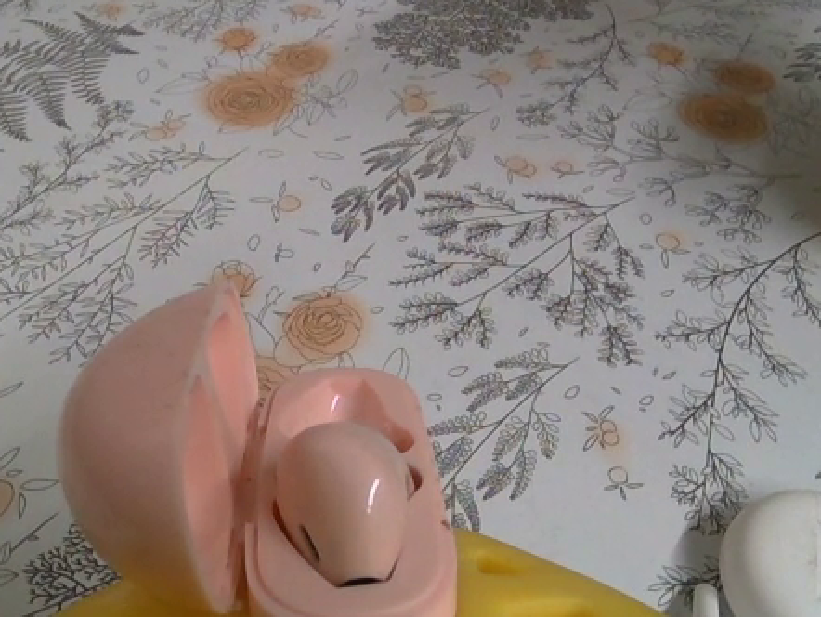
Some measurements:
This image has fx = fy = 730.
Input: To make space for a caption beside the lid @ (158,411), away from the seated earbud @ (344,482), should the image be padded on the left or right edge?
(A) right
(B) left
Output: B
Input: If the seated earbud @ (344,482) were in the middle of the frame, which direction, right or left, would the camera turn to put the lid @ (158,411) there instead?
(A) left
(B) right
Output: A
